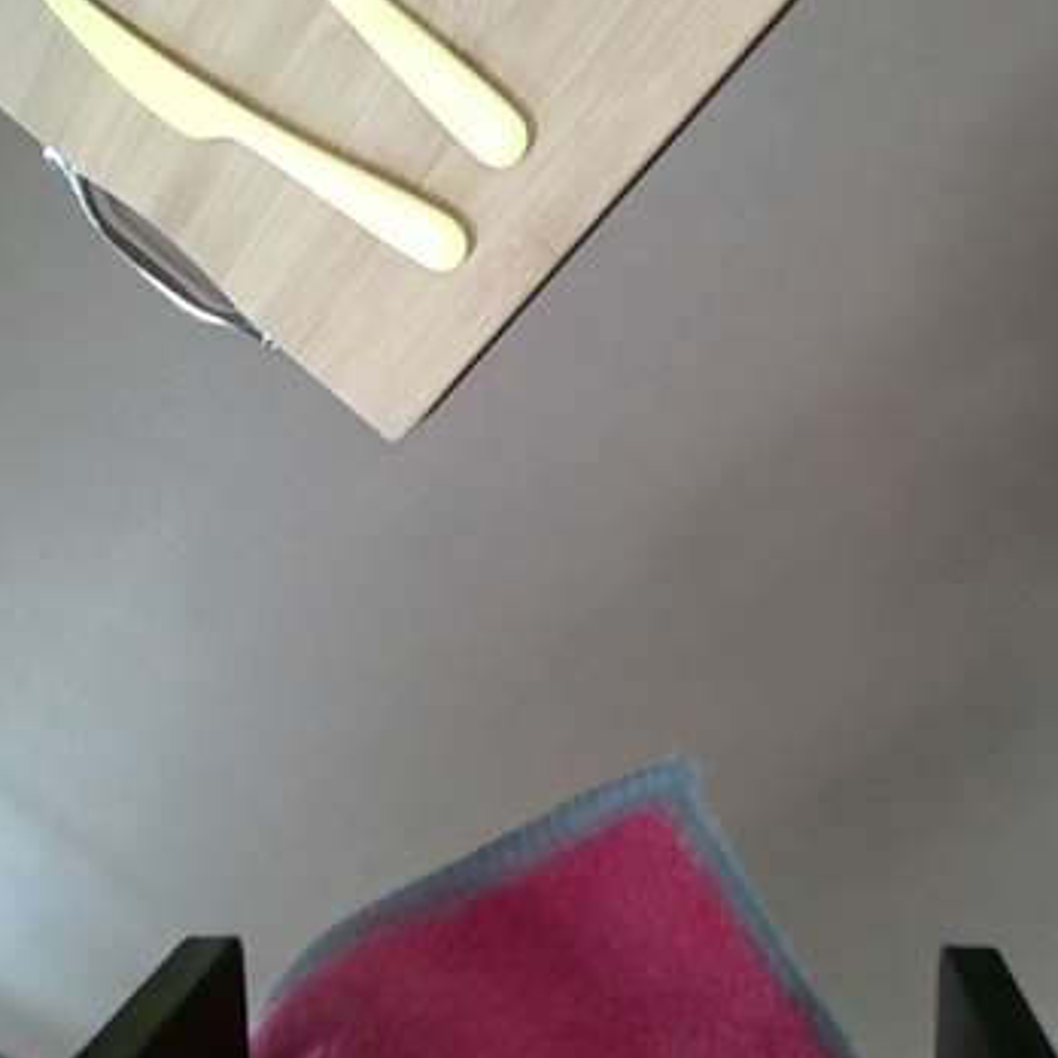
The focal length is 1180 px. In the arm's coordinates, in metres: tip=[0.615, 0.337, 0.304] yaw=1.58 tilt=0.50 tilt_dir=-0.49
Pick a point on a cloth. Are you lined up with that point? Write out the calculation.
Cloth: pixel (560, 1053)
Spot straight below the gripper: (602, 968)
Gap right in the image ≈ 0.000 m
Gap up in the image ≈ 0.007 m (measured in the arm's xy plane; from this camera angle, the point appears below the landing spot)
Image right, in the arm's axes = (cos(yaw), sin(yaw)) = (cos(1.58), sin(1.58)) = (-0.009, 1.000)
Image up, in the arm's axes = (-sin(yaw), cos(yaw)) = (-1.000, -0.009)
Move = gap right * image right + gap up * image up = 0.000 * (-0.009, 1.000) + 0.007 * (-1.000, -0.009) = (-0.007, 0.000) m
Target = tip + move = (0.615, 0.337) + (-0.007, 0.000) = (0.608, 0.337) m
Distance to move = sqrt((-0.007)^2 + 0.000^2) = 0.007 m
Lined up (within 0.02 m)? 0.007 < 0.02, so yes
